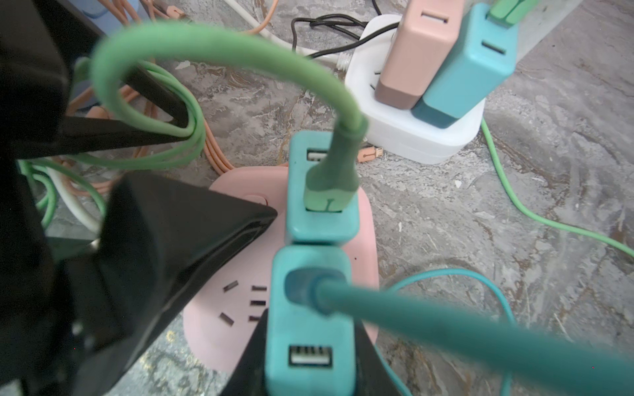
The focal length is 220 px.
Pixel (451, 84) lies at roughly 12 centimetres from the camera.
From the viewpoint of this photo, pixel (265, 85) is 19 centimetres away.
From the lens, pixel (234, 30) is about 20 centimetres away.
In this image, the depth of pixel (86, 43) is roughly 8 centimetres.
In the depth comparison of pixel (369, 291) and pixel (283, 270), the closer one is pixel (369, 291).
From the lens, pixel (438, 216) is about 16 centimetres away.
